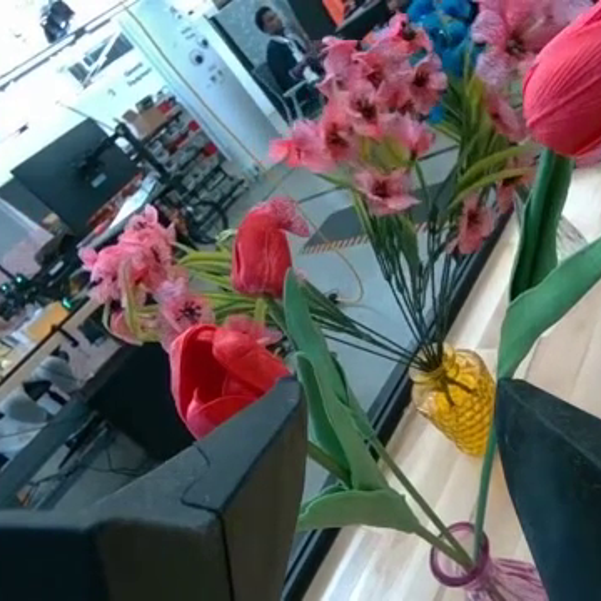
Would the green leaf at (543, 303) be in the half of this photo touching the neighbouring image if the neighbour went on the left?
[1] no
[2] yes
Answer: [1] no
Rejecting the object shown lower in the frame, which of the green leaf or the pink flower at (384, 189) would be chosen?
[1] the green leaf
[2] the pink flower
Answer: [2] the pink flower
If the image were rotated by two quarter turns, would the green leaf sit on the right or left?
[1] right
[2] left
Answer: [2] left
